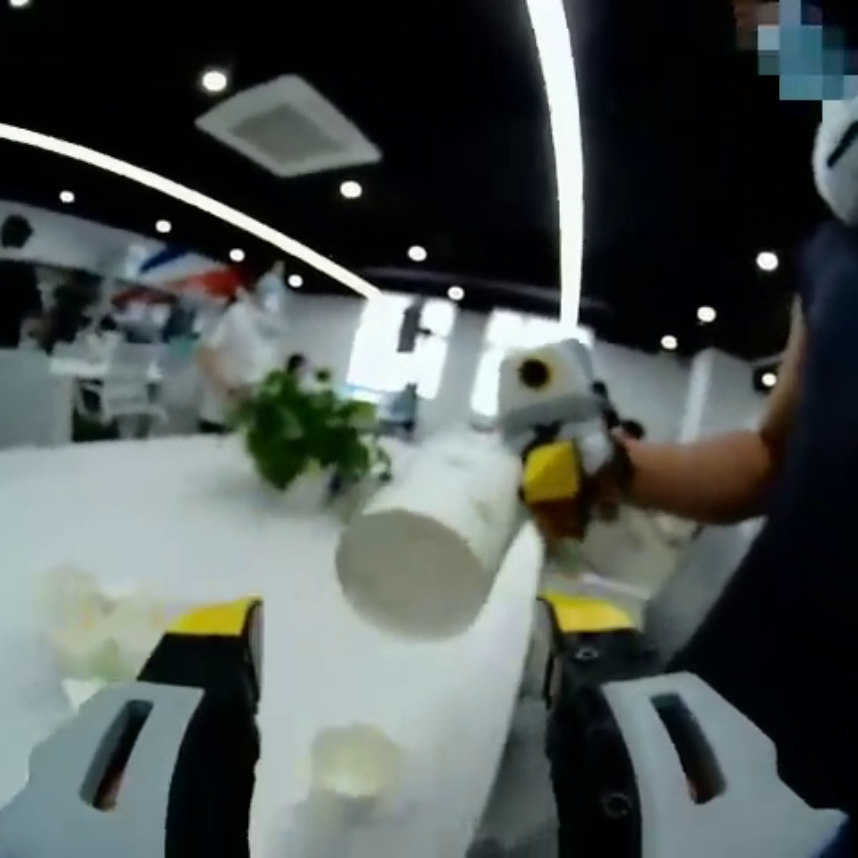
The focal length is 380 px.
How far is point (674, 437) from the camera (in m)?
4.361
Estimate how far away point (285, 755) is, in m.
0.254
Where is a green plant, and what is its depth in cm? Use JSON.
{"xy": [301, 428], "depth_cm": 75.8}
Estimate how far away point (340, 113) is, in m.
1.511
